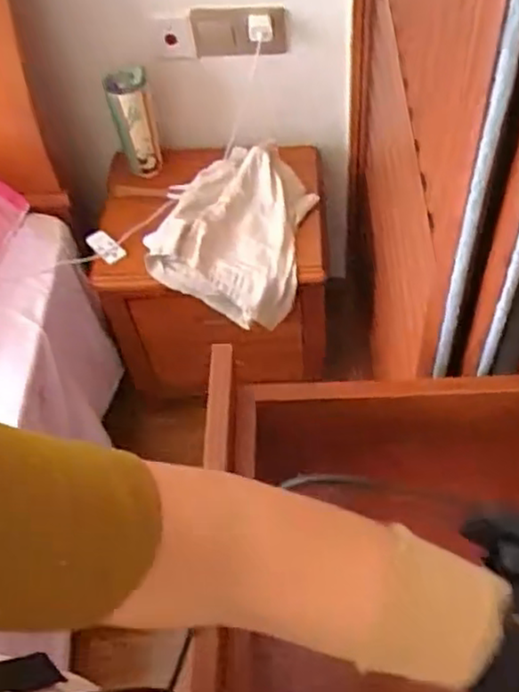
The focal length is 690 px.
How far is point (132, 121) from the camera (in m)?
1.100
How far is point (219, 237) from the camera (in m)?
1.123
